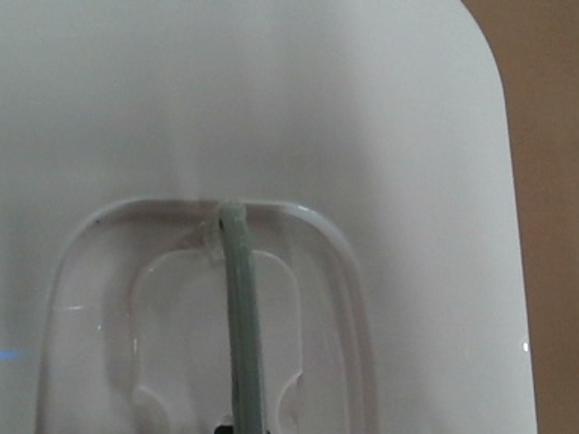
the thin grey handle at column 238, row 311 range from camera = 0.139 m
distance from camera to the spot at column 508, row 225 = 0.215 m
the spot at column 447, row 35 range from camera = 0.219 m
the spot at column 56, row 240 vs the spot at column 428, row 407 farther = the spot at column 428, row 407
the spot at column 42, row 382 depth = 0.153 m
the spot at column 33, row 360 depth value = 0.153 m
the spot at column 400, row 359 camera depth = 0.193 m
